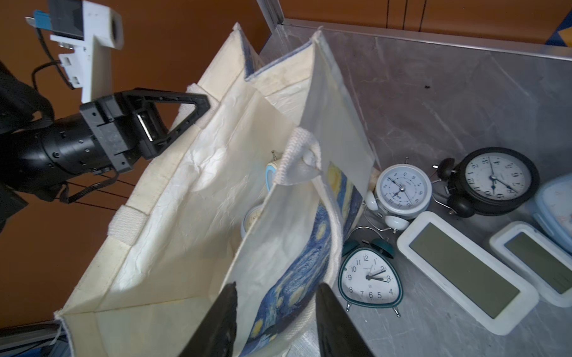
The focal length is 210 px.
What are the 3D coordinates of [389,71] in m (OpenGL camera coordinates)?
(0.222, 0.216, -0.467)

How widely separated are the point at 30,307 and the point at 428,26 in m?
1.085

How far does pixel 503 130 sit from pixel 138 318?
601mm

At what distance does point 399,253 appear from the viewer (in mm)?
363

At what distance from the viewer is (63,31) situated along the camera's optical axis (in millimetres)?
174

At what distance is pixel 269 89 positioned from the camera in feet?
0.693

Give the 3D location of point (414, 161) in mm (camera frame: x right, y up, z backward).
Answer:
(231, 29, -396)

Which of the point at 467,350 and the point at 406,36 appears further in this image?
the point at 406,36

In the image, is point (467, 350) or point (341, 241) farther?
point (467, 350)

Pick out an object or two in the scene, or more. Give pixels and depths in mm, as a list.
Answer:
- black clock [495,179]: 315 mm
- teal alarm clock [370,278]: 322 mm
- white bell clock [402,189]: 344 mm

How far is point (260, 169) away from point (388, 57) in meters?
0.373

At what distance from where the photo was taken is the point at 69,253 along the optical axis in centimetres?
48.5

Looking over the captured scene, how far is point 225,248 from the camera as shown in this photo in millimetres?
411

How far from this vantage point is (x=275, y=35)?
0.641 meters

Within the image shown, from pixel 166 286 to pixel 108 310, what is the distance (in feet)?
0.226

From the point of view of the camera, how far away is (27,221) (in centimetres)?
40.4

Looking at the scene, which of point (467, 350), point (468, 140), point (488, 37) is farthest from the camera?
point (488, 37)

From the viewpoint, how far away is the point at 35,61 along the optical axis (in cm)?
33.6
